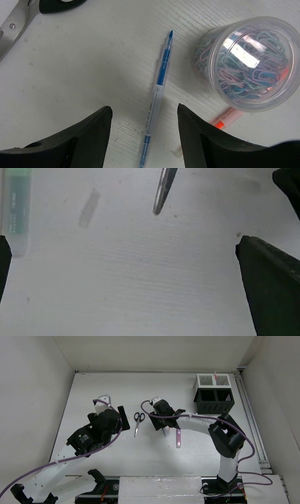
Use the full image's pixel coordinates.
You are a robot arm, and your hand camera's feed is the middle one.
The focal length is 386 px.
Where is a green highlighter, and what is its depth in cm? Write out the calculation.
Location: (16, 191)
Endpoints: (3, 191), (29, 192)
Size in the image = √((29 - 3)² + (192 - 191)²) = 26 px
Physical size ≈ 2.4 cm
Distance = focal length × physical size / size in the image = 386 × 2.4 / 26 = 35.6 cm
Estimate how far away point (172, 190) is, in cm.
39.2
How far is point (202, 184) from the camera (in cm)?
39.8
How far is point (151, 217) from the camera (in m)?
0.385
